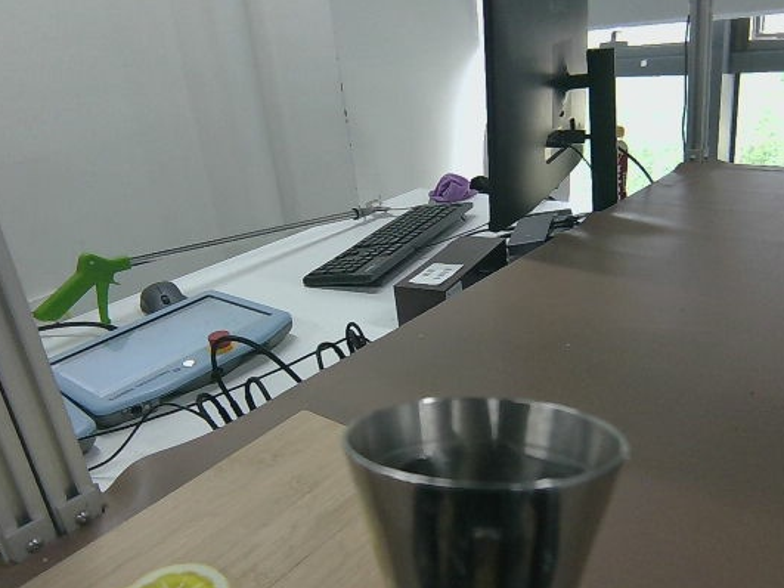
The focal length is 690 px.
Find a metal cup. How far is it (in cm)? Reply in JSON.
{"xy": [483, 491], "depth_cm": 9.3}
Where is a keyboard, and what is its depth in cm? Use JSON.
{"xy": [394, 243], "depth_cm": 126.7}
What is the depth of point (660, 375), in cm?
58.9
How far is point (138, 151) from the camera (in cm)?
249.5
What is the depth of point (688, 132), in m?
1.25
